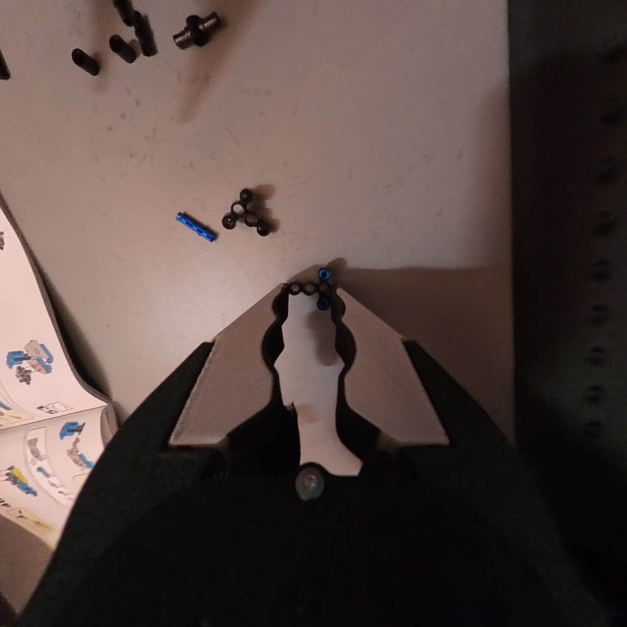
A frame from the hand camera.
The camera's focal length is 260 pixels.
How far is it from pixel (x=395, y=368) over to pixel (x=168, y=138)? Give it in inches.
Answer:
6.5 in.
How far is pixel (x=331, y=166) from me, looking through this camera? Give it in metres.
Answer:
0.139 m.
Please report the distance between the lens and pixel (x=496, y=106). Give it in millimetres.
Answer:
125 mm.
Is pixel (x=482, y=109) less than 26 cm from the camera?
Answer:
Yes.
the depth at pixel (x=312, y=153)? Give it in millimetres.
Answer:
139 mm.
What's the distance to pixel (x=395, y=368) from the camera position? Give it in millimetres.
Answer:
83 mm.
